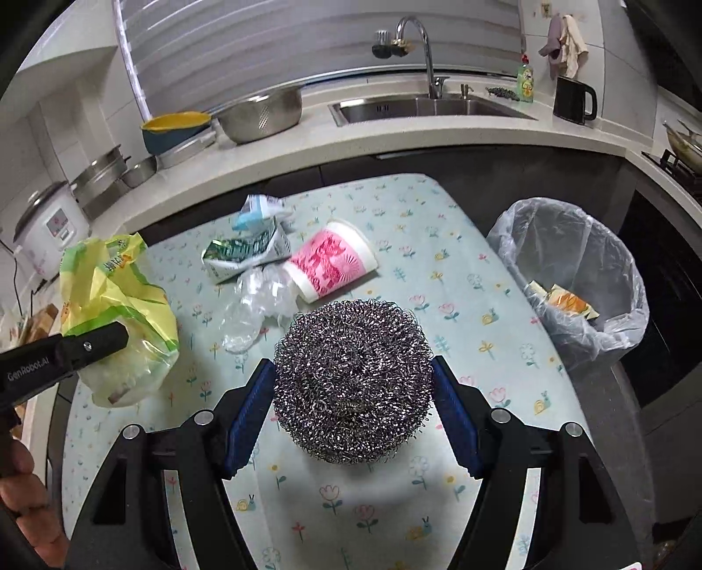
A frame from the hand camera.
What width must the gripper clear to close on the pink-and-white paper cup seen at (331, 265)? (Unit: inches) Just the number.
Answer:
3.4
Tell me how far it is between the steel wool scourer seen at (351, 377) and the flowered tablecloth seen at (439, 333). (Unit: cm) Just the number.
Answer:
15.5
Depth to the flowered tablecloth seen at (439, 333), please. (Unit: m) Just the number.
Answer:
0.238
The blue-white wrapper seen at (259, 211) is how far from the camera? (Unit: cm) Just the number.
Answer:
35.0
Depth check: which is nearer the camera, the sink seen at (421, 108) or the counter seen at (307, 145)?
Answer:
counter
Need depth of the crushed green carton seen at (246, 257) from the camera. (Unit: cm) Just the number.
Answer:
32.8
